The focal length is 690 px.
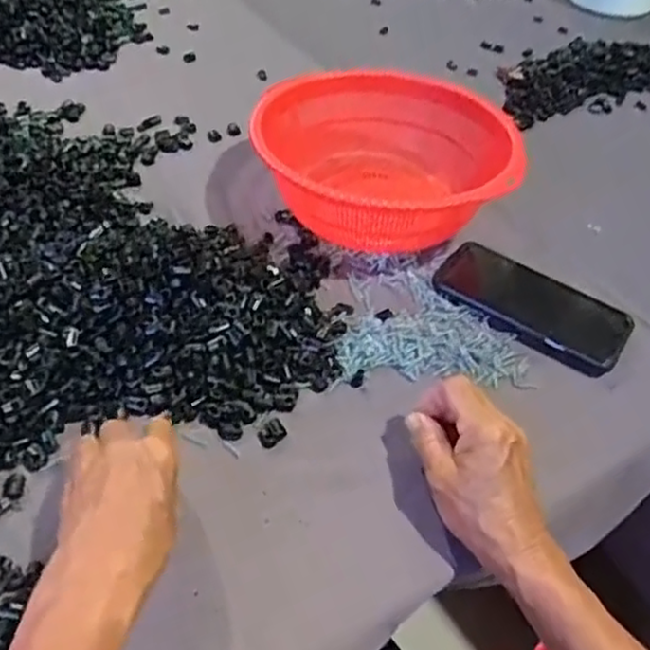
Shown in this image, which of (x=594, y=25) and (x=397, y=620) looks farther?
(x=594, y=25)

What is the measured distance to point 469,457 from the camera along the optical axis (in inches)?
16.59

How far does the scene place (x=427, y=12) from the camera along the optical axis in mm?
1068

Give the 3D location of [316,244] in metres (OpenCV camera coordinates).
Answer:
(-0.007, -0.072, 0.623)

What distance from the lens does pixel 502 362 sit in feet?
1.822

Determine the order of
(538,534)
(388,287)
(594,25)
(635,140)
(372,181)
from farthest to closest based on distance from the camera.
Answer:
(594,25), (635,140), (372,181), (388,287), (538,534)

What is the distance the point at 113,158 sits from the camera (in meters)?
0.677

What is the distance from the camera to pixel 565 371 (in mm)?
549

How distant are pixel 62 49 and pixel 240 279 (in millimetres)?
468

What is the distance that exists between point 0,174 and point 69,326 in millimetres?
194

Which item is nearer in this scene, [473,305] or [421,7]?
[473,305]

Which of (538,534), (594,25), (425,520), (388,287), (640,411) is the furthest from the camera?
(594,25)

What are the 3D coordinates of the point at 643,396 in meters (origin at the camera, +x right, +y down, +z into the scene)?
(0.253, 0.057, 0.549)

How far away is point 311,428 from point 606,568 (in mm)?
461

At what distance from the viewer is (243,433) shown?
0.484m

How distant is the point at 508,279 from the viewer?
0.617 metres

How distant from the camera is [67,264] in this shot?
512 mm

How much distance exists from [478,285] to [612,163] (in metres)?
0.344

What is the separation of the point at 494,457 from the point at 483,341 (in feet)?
0.549

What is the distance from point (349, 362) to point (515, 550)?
0.621 ft

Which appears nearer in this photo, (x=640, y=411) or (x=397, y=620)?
(x=397, y=620)

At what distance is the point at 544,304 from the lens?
60.8 centimetres

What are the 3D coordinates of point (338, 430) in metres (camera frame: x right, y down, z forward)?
(0.010, 0.076, 0.496)
